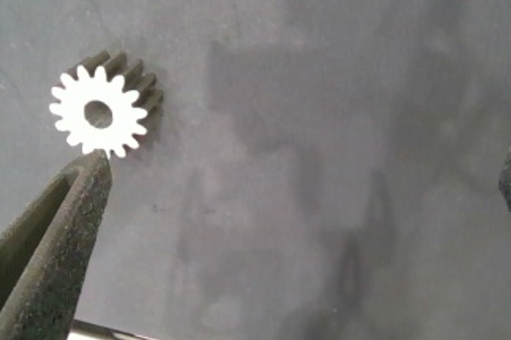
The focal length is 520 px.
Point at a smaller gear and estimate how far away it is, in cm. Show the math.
Pixel: (109, 95)
Edge pixels: (62, 76), (147, 129)
Apparent size = √((147 - 62)² + (129 - 76)²) = 100 px
True size ≈ 4.8 cm
Depth = focal length × true size / apparent size = 520 × 4.8 / 100 = 25.0 cm
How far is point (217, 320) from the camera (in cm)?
35.6
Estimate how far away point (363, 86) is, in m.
0.264
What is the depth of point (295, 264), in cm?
32.5
